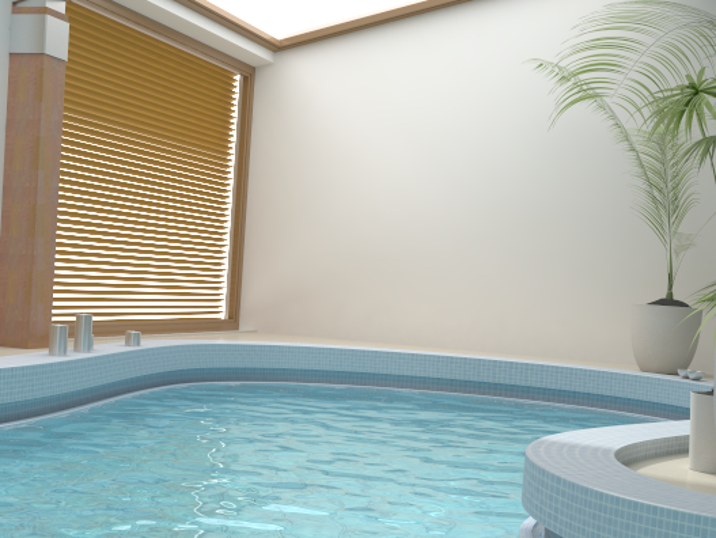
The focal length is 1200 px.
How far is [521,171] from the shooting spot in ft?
42.3

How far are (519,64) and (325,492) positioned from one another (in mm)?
8444

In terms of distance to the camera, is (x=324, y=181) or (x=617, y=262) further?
(x=324, y=181)

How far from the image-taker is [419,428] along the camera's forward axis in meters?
7.92

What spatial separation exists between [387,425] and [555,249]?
17.4 feet

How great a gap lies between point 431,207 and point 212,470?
782cm

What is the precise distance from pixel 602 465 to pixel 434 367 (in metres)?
6.19

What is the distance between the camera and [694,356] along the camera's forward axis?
12275mm

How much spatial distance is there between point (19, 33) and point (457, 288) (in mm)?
5715

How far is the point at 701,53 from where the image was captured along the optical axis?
12.4m

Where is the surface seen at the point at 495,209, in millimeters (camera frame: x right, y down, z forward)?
(1472, -628, 12988)

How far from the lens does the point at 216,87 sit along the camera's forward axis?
13.6 m

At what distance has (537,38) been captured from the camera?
12897 millimetres

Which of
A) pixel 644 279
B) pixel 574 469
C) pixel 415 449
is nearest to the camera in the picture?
pixel 574 469

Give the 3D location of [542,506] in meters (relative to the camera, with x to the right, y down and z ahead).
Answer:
(0.66, 0.85, 4.27)

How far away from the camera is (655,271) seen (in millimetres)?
12432

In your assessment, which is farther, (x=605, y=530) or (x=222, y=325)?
(x=222, y=325)

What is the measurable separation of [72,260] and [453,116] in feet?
14.8

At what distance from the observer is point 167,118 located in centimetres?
1260

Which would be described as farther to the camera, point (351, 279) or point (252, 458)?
point (351, 279)

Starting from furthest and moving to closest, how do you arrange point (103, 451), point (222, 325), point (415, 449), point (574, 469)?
point (222, 325) → point (415, 449) → point (103, 451) → point (574, 469)

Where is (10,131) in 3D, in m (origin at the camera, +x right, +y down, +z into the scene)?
(-2.60, -1.03, 9.12)

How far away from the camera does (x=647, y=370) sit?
11.4m
